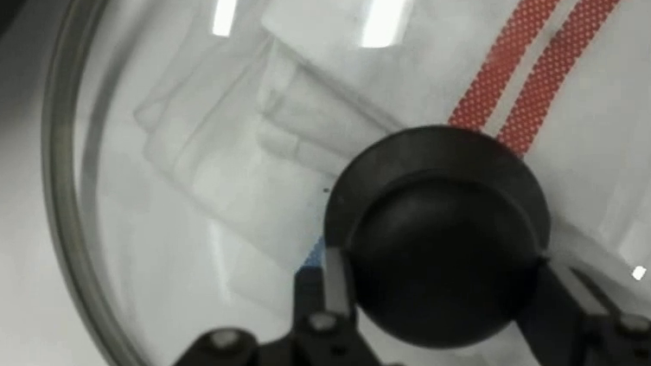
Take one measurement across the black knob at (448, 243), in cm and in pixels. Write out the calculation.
Physical size ≈ 5.9 cm
Opposite edges: (388, 135), (497, 331)
Size in the image = √((497 − 388)² + (331 − 135)²) = 224 px
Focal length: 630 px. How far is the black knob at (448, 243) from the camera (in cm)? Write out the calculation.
Distance from the camera = focal length × physical size / size in the image = 630 × 5.9 / 224 = 16.6 cm
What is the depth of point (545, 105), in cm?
19.6
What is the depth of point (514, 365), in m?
0.226
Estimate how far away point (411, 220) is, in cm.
15.6
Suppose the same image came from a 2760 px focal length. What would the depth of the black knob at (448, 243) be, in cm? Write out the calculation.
Distance from the camera = focal length × physical size / size in the image = 2760 × 5.9 / 224 = 72.7 cm
